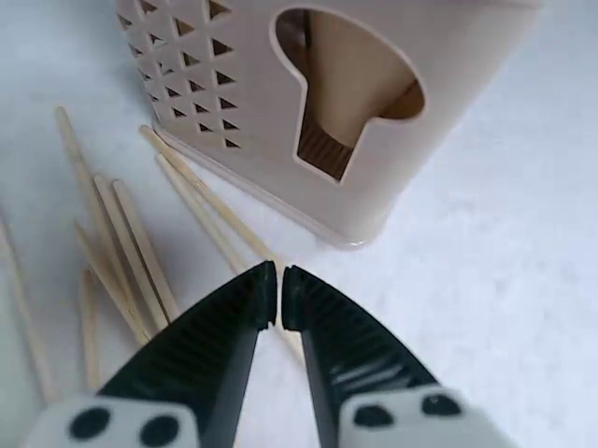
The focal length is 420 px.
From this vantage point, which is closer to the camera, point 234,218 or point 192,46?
point 192,46

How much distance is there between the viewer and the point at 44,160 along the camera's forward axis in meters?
0.228

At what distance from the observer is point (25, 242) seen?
0.683 feet

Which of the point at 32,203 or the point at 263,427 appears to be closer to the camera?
the point at 263,427

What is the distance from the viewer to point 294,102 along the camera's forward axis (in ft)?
0.481

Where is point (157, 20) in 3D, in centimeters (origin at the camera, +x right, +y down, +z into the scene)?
(-5.5, -7.4, 15.4)

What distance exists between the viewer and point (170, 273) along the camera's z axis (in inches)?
8.22

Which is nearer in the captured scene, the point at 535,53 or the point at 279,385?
the point at 279,385

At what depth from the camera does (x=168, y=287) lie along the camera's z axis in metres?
0.205

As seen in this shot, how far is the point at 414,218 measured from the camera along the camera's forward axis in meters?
0.235

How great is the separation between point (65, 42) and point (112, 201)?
12.1 cm

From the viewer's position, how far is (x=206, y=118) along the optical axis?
193 millimetres

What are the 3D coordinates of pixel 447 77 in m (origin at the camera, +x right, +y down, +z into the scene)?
(0.035, -0.037, 0.106)

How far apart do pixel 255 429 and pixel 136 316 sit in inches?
2.96

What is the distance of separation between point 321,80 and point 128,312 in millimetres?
139

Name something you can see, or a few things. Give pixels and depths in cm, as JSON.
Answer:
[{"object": "chopstick", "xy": [201, 191], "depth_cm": 22.7}, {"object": "basket", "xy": [392, 140], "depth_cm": 13.4}, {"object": "cup", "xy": [346, 84], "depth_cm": 13.4}]

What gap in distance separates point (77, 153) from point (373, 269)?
17.2cm

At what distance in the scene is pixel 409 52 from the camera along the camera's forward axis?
0.339 ft
